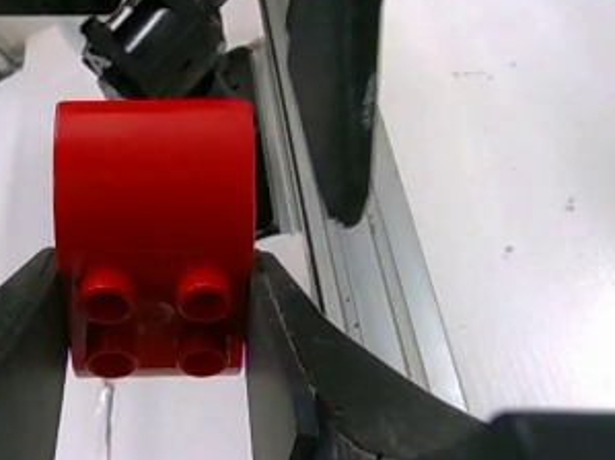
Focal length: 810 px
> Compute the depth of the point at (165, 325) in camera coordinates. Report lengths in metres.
~0.134 metres
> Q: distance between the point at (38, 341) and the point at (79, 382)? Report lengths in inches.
~17.8 inches
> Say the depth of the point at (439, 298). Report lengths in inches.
~18.1 inches
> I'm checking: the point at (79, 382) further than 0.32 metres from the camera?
yes
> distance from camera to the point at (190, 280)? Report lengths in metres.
~0.126 metres
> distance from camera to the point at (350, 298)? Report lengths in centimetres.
~49.2 centimetres
